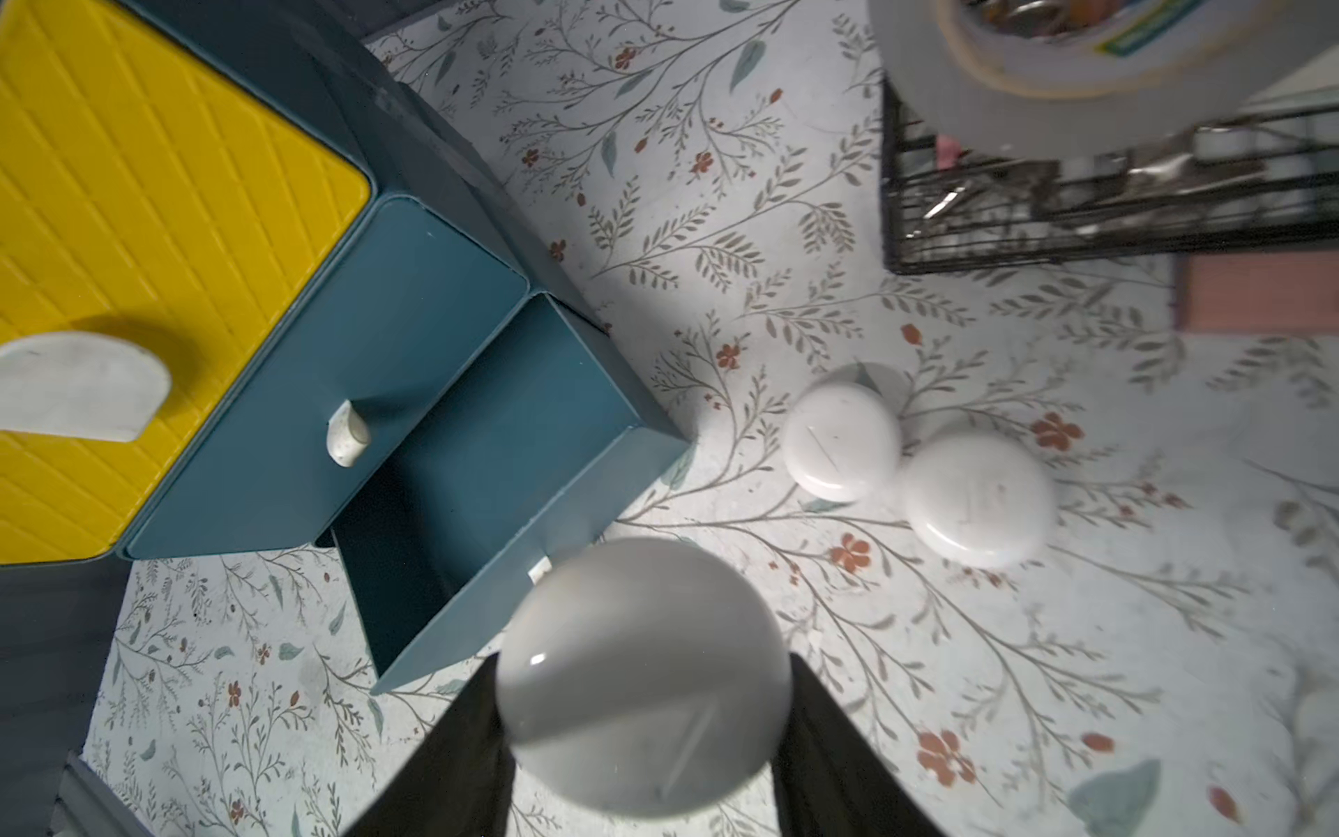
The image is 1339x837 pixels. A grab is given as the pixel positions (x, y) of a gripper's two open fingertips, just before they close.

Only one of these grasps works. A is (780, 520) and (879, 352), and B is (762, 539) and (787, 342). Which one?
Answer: A

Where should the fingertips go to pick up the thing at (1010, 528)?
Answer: [[874, 536], [930, 400]]

